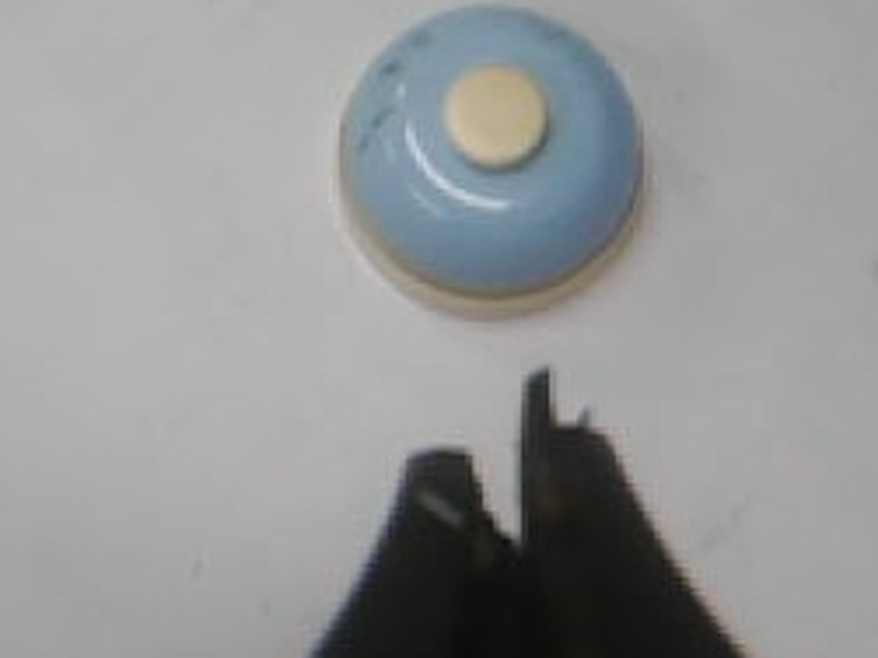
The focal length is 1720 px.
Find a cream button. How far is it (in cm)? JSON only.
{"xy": [498, 110], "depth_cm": 31.6}
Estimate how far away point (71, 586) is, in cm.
33.0
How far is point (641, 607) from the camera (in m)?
0.09
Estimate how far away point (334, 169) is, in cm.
35.6
